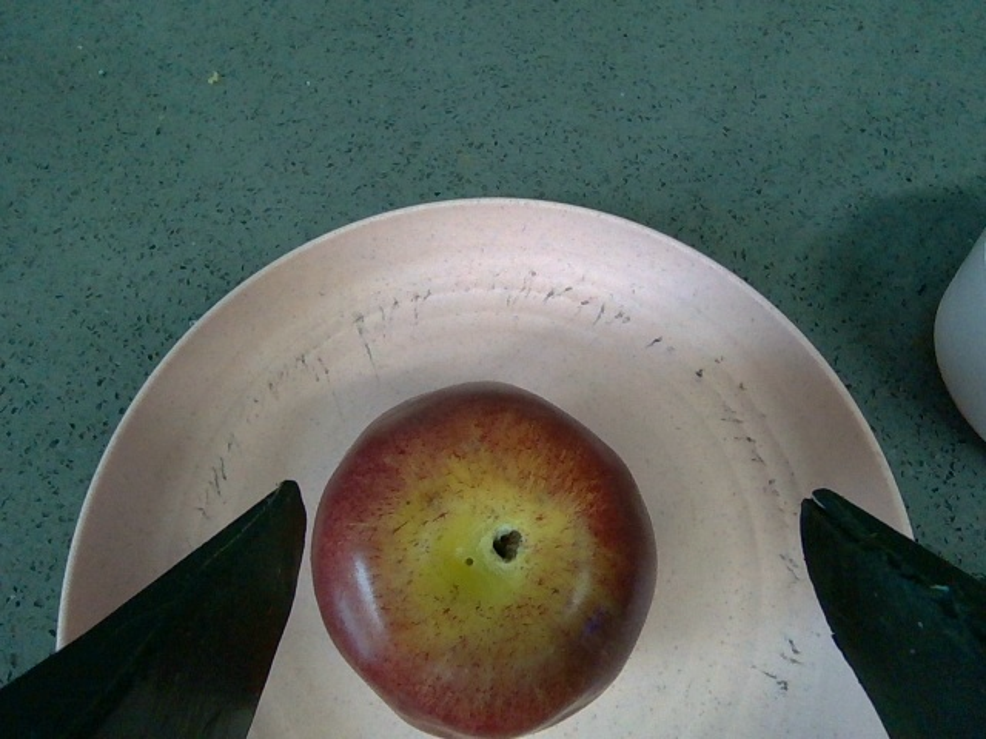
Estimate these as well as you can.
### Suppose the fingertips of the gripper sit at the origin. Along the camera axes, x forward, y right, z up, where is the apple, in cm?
(1.3, -1.0, -1.2)

